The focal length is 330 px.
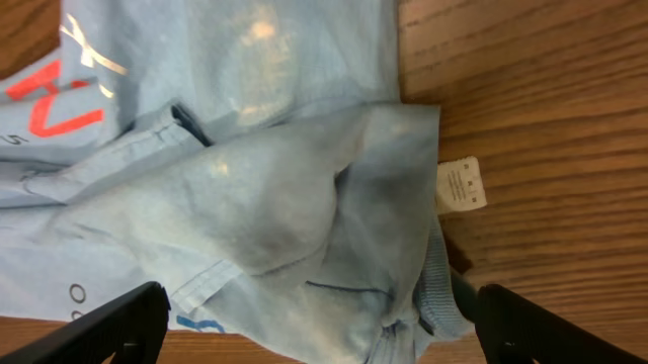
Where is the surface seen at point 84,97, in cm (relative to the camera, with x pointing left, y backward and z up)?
(12.0, -16.6, 4.2)

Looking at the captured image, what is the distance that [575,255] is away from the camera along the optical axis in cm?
15.9

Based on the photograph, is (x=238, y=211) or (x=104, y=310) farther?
(x=238, y=211)

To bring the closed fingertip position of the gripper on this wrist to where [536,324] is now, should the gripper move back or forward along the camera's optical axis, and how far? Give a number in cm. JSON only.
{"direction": "back", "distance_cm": 2.5}

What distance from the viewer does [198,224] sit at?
154 mm

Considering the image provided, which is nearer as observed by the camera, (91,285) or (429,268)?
(429,268)

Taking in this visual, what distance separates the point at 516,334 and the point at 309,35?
5.13 inches

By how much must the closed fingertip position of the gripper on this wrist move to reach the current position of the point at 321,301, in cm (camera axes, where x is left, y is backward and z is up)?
(0.0, -5.6, -2.1)

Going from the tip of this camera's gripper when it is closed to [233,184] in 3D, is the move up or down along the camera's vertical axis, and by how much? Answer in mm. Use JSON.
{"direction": "up", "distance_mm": 33}

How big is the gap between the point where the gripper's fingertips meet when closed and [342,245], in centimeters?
5.7

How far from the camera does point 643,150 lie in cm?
13.9

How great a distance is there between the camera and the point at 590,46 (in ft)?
0.435

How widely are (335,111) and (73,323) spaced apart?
11.6 cm

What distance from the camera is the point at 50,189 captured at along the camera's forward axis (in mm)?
187

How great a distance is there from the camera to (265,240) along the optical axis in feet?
0.472

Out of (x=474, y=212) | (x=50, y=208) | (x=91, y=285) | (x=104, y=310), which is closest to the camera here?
(x=104, y=310)

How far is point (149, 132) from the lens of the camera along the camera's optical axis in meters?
0.165

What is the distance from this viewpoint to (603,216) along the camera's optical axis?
0.151 metres

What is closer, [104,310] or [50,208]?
[104,310]

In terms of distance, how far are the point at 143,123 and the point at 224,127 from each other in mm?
45

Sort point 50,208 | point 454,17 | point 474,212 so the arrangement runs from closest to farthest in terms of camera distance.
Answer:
point 454,17 < point 474,212 < point 50,208

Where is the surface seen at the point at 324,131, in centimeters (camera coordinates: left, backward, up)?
(-0.1, -14.0, 2.1)

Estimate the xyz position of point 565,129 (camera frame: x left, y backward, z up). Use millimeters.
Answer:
(-108, -143, 22)

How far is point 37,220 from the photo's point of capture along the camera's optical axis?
0.198 m

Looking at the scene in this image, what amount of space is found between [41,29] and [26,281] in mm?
173

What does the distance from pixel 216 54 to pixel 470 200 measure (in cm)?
13.9

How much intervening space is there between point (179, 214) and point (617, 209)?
20.3 centimetres
